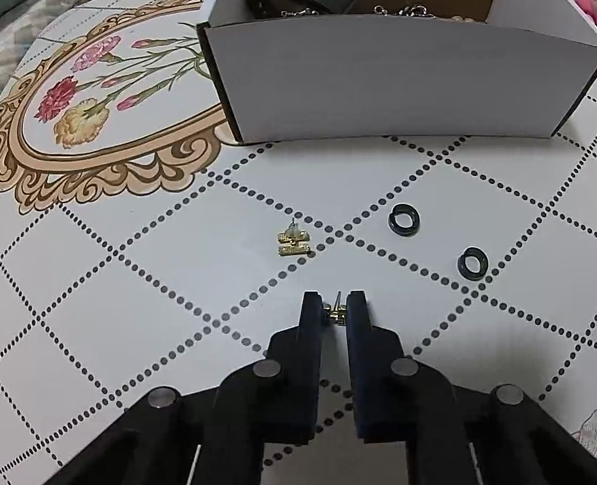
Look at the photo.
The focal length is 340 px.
What's the distance from my viewpoint to pixel (289, 298)?
Roughly 13.5 centimeters.
Is it the case that pixel (258, 178) lies farther from the camera than pixel (483, 382)? Reply YES or NO.
YES.
Taking depth into account, what's the distance between pixel (195, 89) and pixel (242, 49)?
Roughly 8.9 centimeters.
Where along the depth axis is pixel (242, 49), counting from the camera?
Roughly 10.9 centimeters.
Give me the range from the camera to pixel (447, 373).
Roughly 11.8 centimeters.
Camera-to-pixel (195, 89) range?
Roughly 18.4 centimeters.
